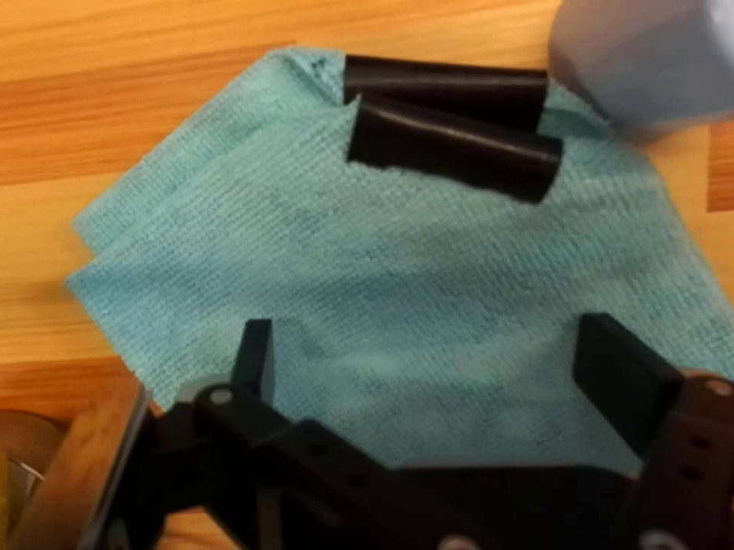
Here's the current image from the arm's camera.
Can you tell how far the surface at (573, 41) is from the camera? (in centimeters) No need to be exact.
It's about 15 cm away.

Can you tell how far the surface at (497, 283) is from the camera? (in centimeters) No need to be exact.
It's about 16 cm away.

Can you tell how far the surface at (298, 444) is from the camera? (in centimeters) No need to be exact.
It's about 9 cm away.

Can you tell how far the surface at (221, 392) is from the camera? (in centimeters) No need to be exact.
It's about 11 cm away.

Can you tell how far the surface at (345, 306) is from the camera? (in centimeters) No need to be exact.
It's about 17 cm away.

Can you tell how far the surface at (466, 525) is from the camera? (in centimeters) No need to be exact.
It's about 7 cm away.

